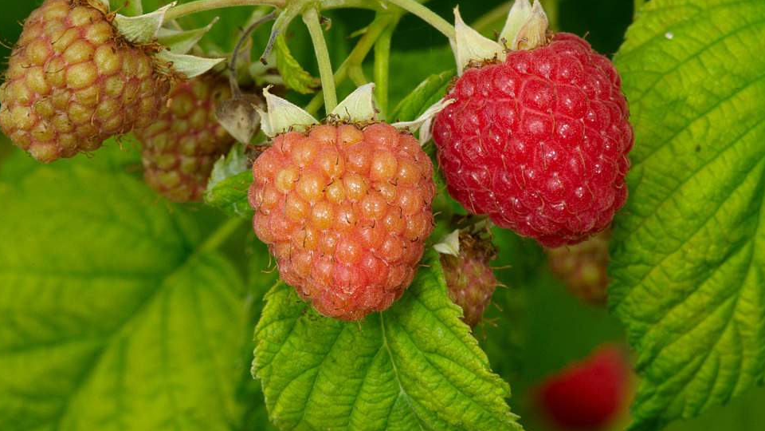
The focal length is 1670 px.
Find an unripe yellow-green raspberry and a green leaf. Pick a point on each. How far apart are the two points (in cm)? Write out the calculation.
Unripe yellow-green raspberry: at (76, 80), depth ≈ 16.7 cm
Green leaf: at (394, 397), depth ≈ 17.6 cm
Difference in the image plane ≈ 4.6 cm
Depth difference = 17.6 − 16.7 = 0.9 cm
Total distance = √(difference in the image plane² + depth difference²) = √(4.6² + 0.9²) = 4.7 cm
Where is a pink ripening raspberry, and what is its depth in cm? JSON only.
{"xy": [539, 140], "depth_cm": 16.9}
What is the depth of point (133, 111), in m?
0.17
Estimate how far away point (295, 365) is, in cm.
17.4
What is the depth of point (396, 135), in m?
0.16
